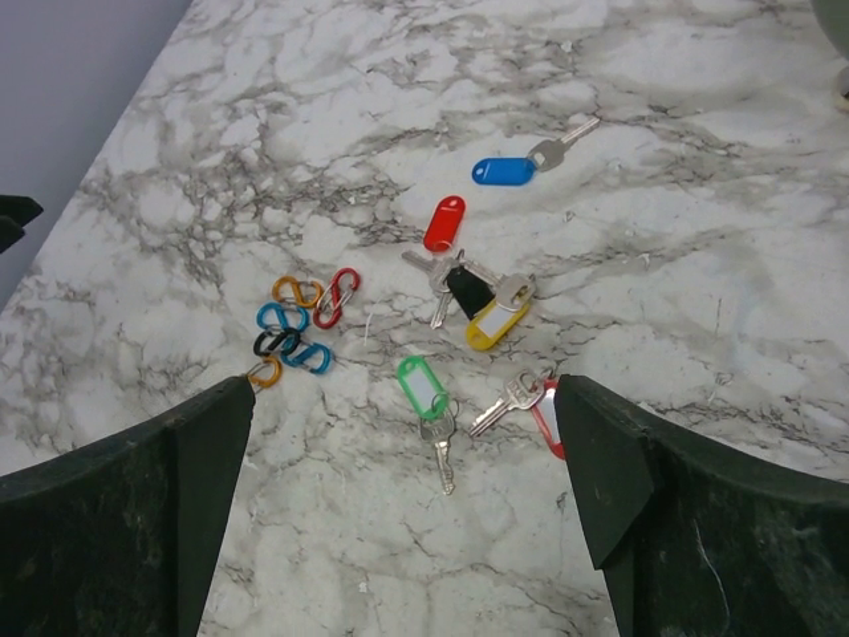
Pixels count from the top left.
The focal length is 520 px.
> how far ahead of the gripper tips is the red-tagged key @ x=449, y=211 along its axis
223 millimeters.
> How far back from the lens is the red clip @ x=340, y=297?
402 millimeters.
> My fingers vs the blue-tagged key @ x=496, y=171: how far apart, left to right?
61 millimeters right.
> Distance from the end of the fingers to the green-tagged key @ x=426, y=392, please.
191 millimeters.
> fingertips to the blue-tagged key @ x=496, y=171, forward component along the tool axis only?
241 millimeters.
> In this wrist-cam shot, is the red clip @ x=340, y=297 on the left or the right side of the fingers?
Left.
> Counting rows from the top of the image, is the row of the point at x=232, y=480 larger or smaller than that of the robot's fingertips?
Larger.
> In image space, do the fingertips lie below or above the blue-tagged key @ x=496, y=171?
Below.
